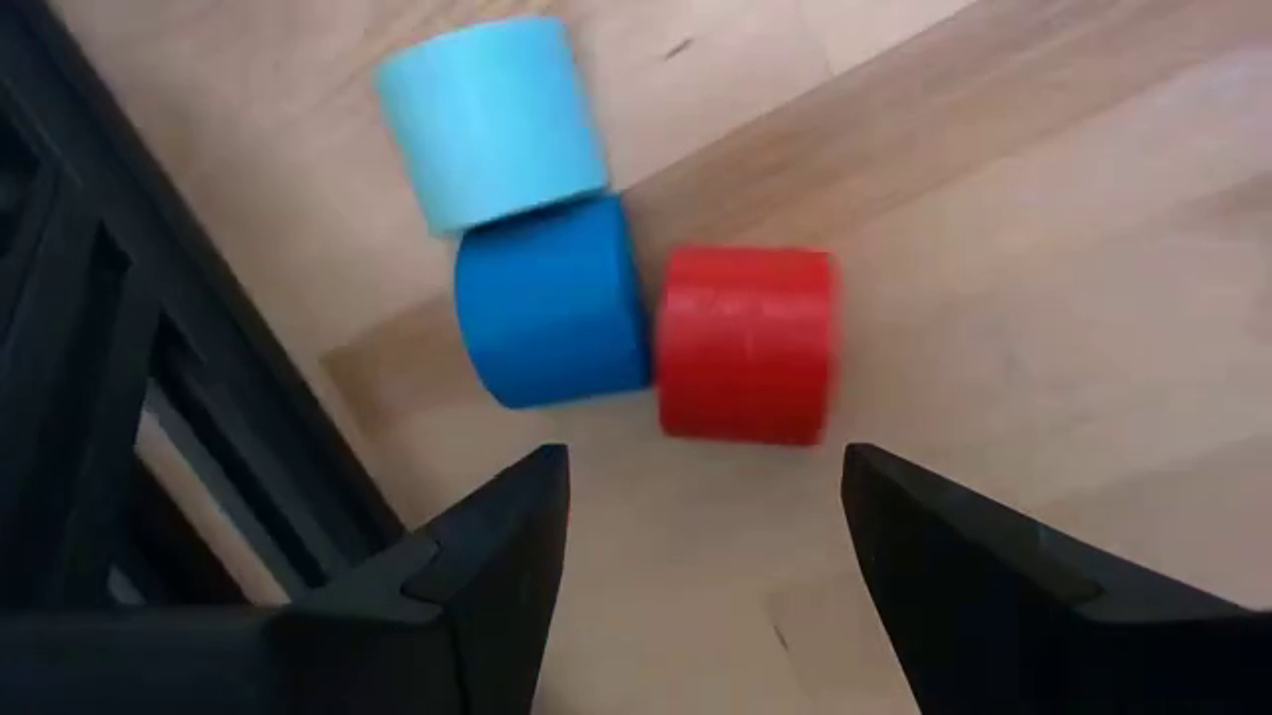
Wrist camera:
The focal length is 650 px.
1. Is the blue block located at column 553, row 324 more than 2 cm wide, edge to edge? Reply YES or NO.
YES.
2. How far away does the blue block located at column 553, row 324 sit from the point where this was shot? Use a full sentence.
The blue block located at column 553, row 324 appears at a camera distance of 11.0 cm.
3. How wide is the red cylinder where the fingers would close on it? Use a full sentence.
The span of the red cylinder from edge to edge is 3.0 cm.
